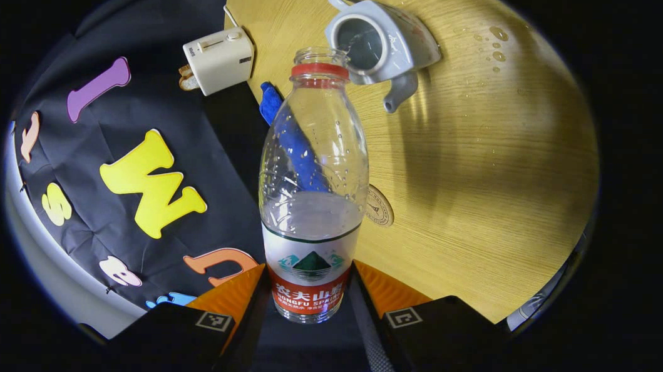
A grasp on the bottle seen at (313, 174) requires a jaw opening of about 2 inches.
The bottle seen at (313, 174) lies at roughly 4 inches from the camera.
